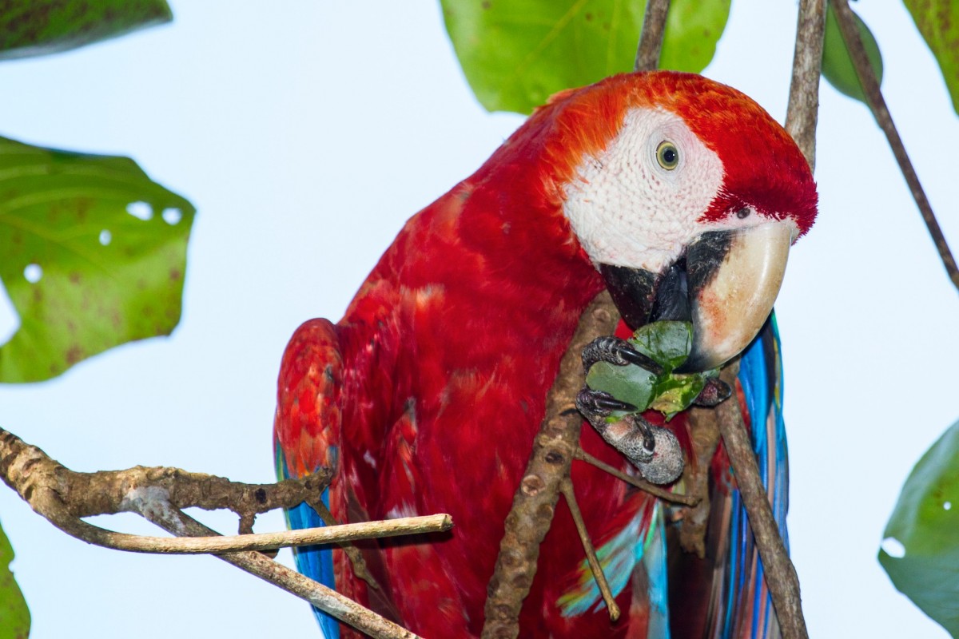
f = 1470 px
[request] Estimate how far from the lens the thin twig @ x=259, y=537 is. Roughly is fine.
[reply] 56 cm
